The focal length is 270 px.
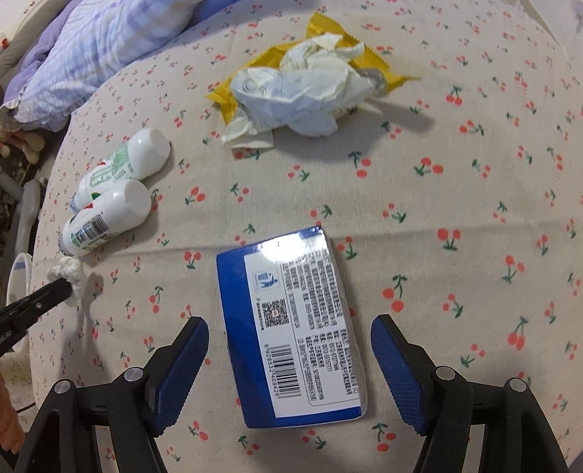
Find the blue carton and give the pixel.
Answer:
(290, 328)

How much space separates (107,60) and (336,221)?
52.9 cm

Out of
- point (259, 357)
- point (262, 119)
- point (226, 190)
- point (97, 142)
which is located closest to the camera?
point (259, 357)

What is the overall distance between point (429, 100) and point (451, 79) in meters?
0.035

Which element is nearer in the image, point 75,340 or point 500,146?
point 500,146

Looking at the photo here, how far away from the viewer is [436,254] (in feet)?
0.426

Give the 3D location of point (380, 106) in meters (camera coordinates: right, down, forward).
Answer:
(0.060, -0.095, 0.161)

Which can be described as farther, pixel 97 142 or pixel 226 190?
pixel 97 142

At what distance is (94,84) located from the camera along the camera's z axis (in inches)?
16.27

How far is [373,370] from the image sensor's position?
0.125 metres

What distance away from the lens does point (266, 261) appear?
106 millimetres

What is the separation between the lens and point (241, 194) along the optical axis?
0.170 m

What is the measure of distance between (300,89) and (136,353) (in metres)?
0.203

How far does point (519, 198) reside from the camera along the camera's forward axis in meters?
0.121

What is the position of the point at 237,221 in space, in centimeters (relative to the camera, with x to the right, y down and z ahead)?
(-3.4, -1.6, 16.6)

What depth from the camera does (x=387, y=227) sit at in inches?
5.54

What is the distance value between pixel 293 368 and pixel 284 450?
7.3cm

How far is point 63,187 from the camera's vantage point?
26.8cm
